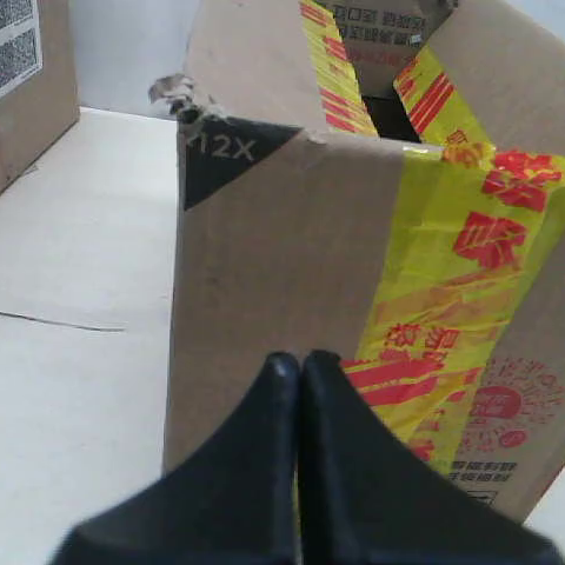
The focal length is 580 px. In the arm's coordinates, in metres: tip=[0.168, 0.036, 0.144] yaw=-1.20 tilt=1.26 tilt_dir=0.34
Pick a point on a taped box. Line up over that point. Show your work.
Taped box: at (478, 267)
Where the gripper would land: below the image
Offset right in the image ≈ 0.053 m
Offset up in the image ≈ 0.053 m
Image right, in the arm's axes = (cos(yaw), sin(yaw)) = (cos(-1.20), sin(-1.20)) = (0.362, -0.932)
Image up, in the arm's axes = (-sin(yaw), cos(yaw)) = (0.932, 0.362)
Move = offset right × image right + offset up × image up = 0.053 × (0.362, -0.932) + 0.053 × (0.932, 0.362) = (0.069, -0.030) m
Target = tip + move = (0.168, 0.036) + (0.069, -0.030) = (0.237, 0.006) m
Distance to move = √(0.069² + (-0.030)²) = 0.075 m
Lined up before moving (within 0.02 m)? 0.075 ≥ 0.02, so no
